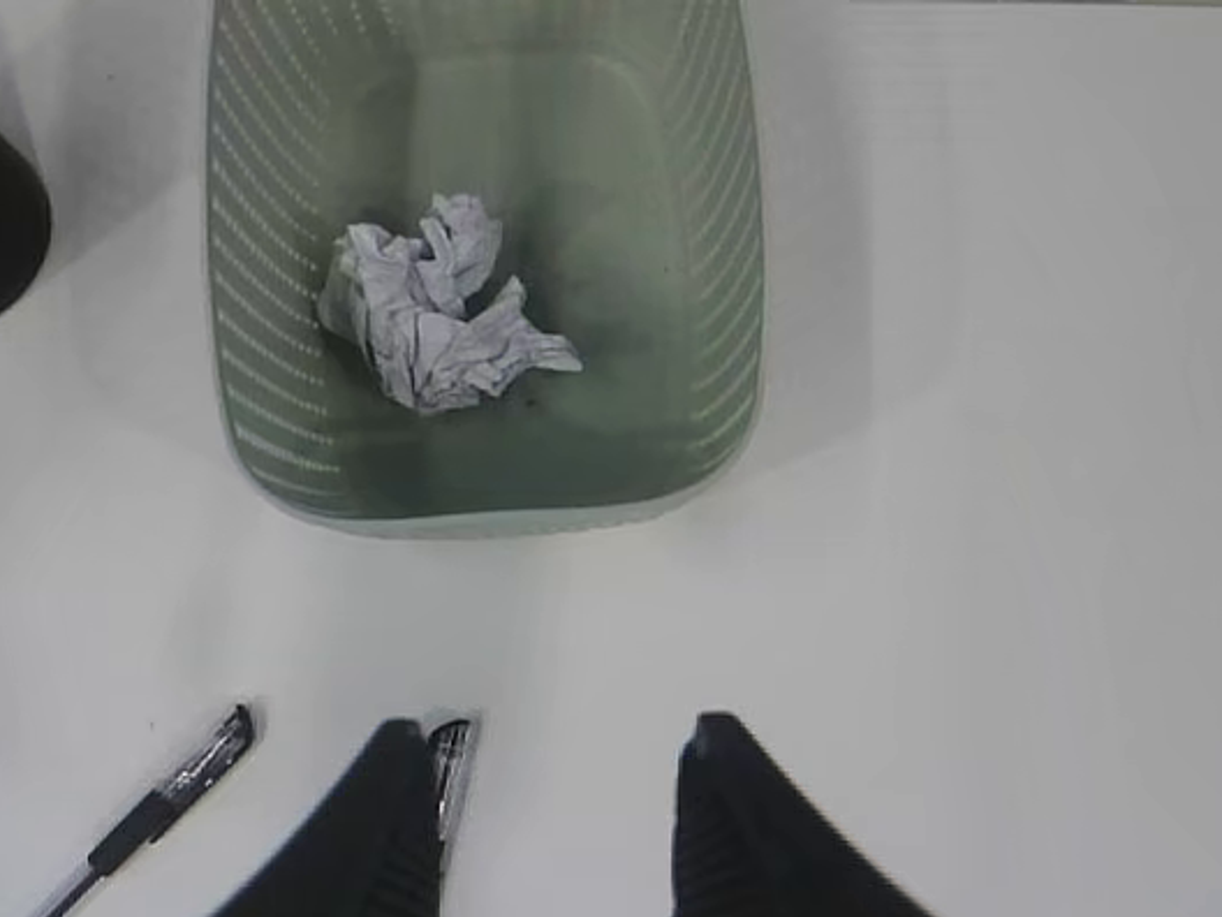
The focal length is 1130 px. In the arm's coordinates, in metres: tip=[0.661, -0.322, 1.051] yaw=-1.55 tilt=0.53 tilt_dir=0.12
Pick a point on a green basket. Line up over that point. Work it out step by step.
Green basket: at (591, 116)
Where the gripper would land: (576, 662)
Gap right in the picture ≈ 0.007 m
Gap up in the picture ≈ 0.196 m
Picture right, in the arm's axes = (cos(yaw), sin(yaw)) = (cos(-1.55), sin(-1.55)) = (0.021, -1.000)
Picture up, in the arm's axes = (-sin(yaw), cos(yaw)) = (1.000, 0.021)
Move = gap right * picture right + gap up * picture up = 0.007 * (0.021, -1.000) + 0.196 * (1.000, 0.021) = (0.196, -0.003) m
Goal = tip + move = (0.661, -0.322) + (0.196, -0.003) = (0.857, -0.325) m
Distance to move = sqrt(0.196^2 + (-0.003)^2) = 0.196 m
Lined up before the move (within 0.02 m)? 0.196 >= 0.02, so no
